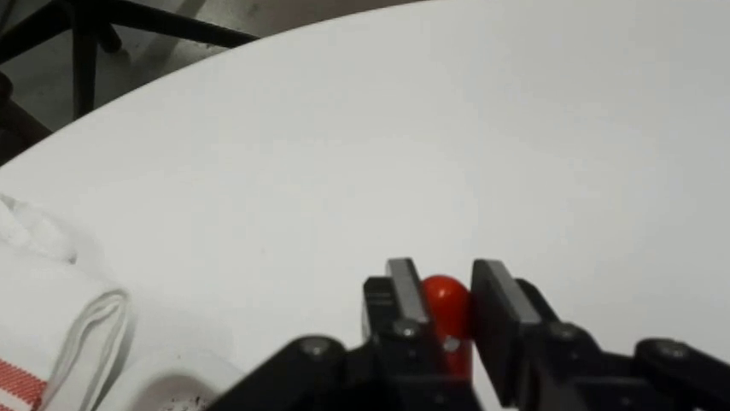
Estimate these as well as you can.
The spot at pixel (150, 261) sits 31.7 cm from the camera.
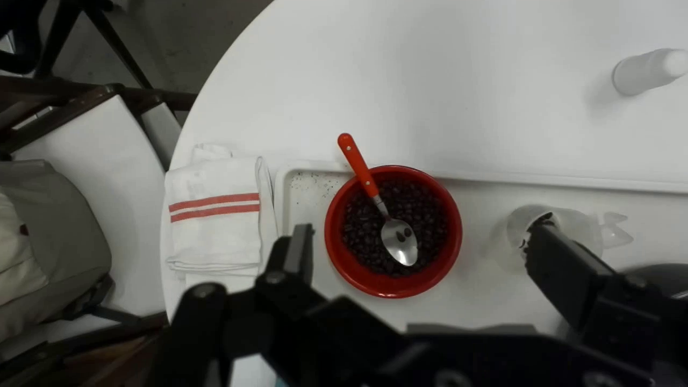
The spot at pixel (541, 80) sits 48.5 cm from the camera.
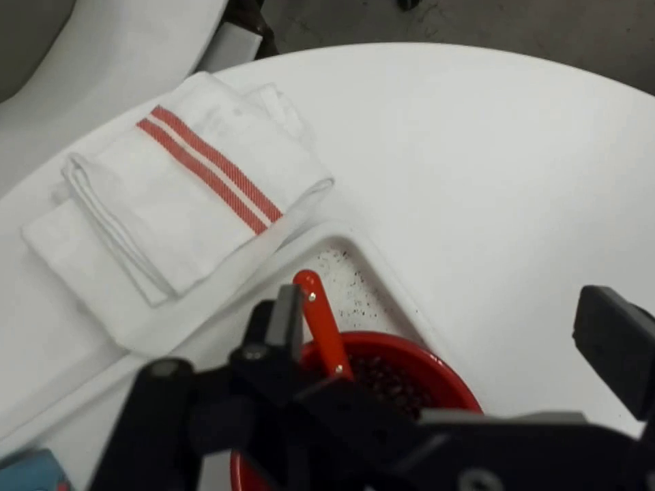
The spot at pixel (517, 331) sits 37.7 cm from the camera.
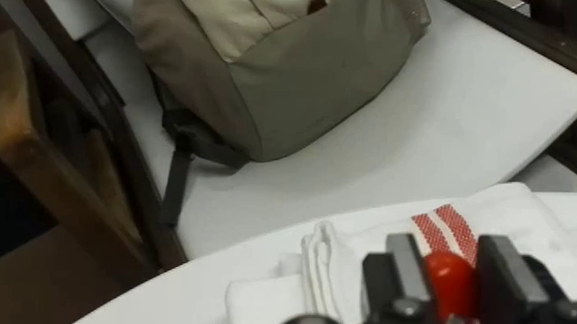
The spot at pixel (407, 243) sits 15.8 cm from the camera.
